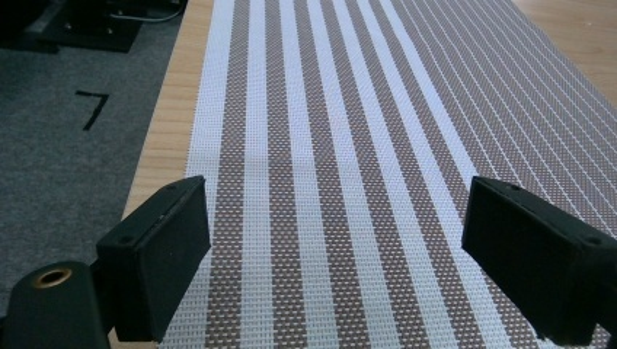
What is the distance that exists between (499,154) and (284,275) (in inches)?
5.73

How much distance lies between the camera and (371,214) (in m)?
0.144

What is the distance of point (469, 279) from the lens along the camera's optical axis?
13.3 centimetres

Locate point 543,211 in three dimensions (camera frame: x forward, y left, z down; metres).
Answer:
(0.073, -0.055, 0.009)

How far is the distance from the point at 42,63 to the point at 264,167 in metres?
1.327

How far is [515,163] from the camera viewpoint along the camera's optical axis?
0.597ft

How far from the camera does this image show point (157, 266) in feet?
0.221

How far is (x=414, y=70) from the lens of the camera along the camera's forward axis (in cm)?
22.1

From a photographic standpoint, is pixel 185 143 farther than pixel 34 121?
No

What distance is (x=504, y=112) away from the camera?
210 mm

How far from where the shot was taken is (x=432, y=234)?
0.470 ft

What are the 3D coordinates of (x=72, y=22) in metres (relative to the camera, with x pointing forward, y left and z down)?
(1.184, 0.894, -0.576)

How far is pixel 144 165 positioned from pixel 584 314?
15.3 cm

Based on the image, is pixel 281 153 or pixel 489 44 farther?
pixel 489 44

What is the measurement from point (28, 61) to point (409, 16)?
1.324 m

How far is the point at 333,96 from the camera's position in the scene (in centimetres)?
18.9

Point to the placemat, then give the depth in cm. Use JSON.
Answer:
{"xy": [349, 146], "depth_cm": 16.7}

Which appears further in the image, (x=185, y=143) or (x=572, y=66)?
(x=572, y=66)
